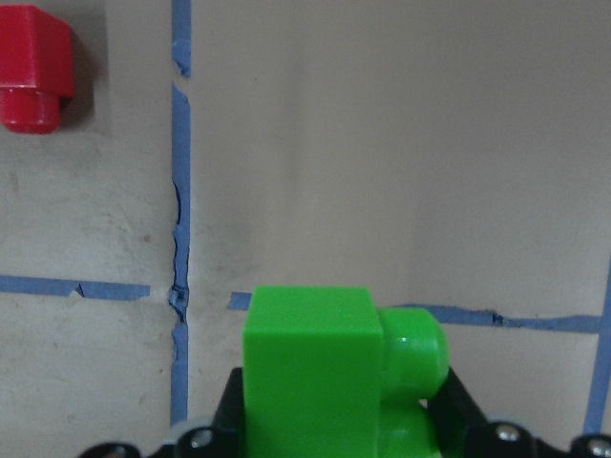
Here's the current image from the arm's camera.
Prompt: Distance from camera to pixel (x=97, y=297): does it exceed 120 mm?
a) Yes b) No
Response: a

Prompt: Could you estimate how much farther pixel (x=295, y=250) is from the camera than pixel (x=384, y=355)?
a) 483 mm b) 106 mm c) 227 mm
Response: b

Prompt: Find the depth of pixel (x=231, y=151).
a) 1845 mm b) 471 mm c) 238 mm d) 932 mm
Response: c

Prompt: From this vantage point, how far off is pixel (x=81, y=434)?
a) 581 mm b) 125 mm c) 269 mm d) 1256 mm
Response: c

